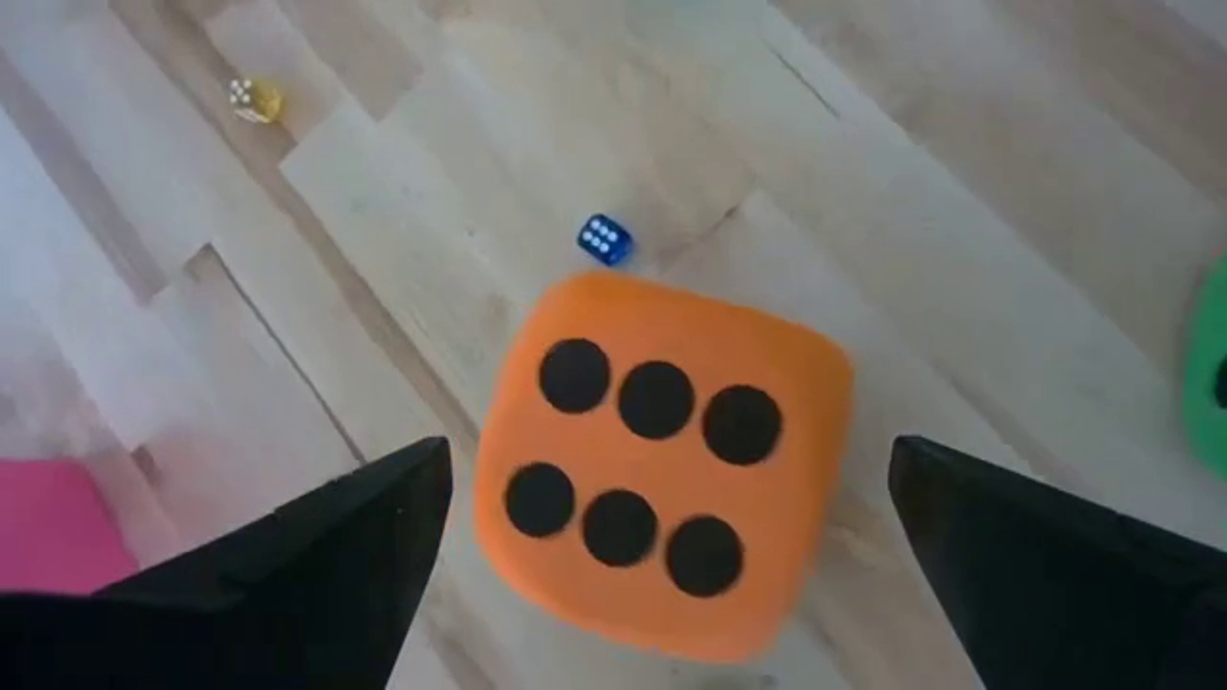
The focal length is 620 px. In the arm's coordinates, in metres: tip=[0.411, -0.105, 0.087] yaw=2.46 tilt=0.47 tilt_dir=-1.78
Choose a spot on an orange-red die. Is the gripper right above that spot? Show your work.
Orange-red die: at (662, 470)
Spot straight below the gripper: (691, 448)
Gap right in the picture ≈ -0.005 m
Gap up in the picture ≈ -0.004 m
Picture right, in the arm's axes = (cos(yaw), sin(yaw)) = (cos(2.46), sin(2.46)) = (-0.777, 0.630)
Picture up, in the arm's axes = (-sin(yaw), cos(yaw)) = (-0.630, -0.777)
Move = gap right * picture right + gap up * picture up = -0.005 * (-0.777, 0.630) + (-0.004) * (-0.630, -0.777) = (0.006, 0.000) m
New position = tip + move = (0.411, -0.105) + (0.006, 0.000) = (0.417, -0.105) m
Distance to move = sqrt(0.006^2 + 0.000^2) = 0.006 m
Lined up (within 0.02 m)? 0.006 < 0.02, so yes
